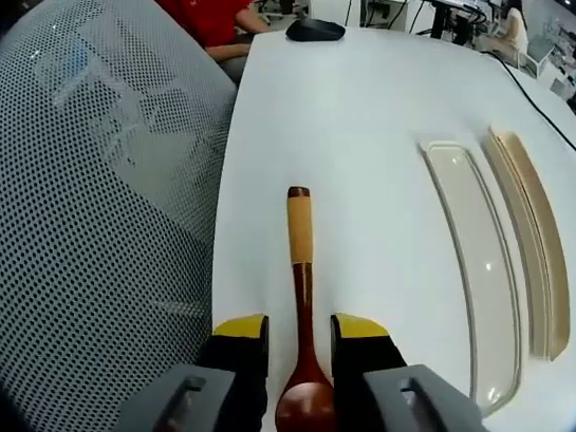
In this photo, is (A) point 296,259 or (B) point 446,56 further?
(B) point 446,56

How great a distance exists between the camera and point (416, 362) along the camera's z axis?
3.90 inches

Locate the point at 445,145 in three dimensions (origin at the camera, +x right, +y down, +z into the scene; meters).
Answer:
(0.147, -0.067, 0.163)

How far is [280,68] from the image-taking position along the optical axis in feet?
0.812

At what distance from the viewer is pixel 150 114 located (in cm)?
13.9

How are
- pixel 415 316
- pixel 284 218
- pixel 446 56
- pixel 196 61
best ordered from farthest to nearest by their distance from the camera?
pixel 446 56, pixel 196 61, pixel 284 218, pixel 415 316

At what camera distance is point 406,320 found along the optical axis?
0.113m

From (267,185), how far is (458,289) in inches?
6.27

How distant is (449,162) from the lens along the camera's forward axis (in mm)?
156

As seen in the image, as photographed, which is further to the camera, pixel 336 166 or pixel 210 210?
pixel 210 210

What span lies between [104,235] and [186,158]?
0.098 meters

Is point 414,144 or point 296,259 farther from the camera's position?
point 414,144

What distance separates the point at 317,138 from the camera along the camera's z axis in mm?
182

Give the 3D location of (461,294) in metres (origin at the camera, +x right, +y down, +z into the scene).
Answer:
(0.118, 0.054, 0.112)

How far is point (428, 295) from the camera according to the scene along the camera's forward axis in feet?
0.383

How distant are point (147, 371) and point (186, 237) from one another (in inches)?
4.19

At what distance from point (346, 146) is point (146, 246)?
0.555 feet

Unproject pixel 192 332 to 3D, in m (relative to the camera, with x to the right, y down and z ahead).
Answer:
(-0.071, 0.086, 0.139)

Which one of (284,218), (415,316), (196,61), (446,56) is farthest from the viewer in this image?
(446,56)

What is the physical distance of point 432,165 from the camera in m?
0.157

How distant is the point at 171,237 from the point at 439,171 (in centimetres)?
21.8

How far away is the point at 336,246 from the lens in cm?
14.0

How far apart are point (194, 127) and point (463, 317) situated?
0.268 meters
